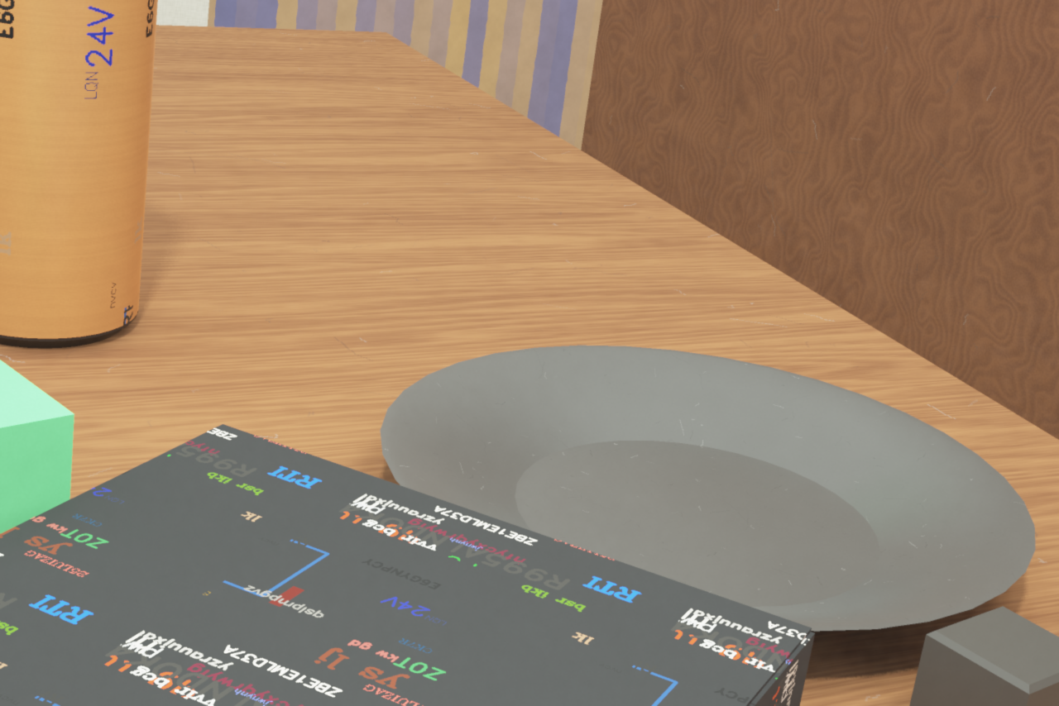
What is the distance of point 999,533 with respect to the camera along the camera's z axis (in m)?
0.524

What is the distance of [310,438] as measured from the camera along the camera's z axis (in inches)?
22.24

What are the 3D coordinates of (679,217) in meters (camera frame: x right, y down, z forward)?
(0.067, -0.060, 0.841)

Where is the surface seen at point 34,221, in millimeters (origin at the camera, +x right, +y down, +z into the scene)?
(-153, -41, 583)

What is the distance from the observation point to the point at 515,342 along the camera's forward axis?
665mm

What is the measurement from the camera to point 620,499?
544 mm

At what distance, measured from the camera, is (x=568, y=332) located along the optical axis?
682 millimetres

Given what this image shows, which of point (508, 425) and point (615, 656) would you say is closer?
point (615, 656)

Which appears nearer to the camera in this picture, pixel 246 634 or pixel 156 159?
pixel 246 634

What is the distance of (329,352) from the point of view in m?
0.632

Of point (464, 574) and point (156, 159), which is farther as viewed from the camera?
point (156, 159)

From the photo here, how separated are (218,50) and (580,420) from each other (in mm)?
515

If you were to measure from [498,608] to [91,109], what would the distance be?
0.807 feet

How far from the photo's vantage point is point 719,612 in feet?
1.385

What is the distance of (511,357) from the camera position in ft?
1.954

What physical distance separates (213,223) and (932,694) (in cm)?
39.1

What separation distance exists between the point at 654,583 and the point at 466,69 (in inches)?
120.89

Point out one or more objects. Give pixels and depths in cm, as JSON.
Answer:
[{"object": "plate", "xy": [719, 479], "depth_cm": 56.6}]
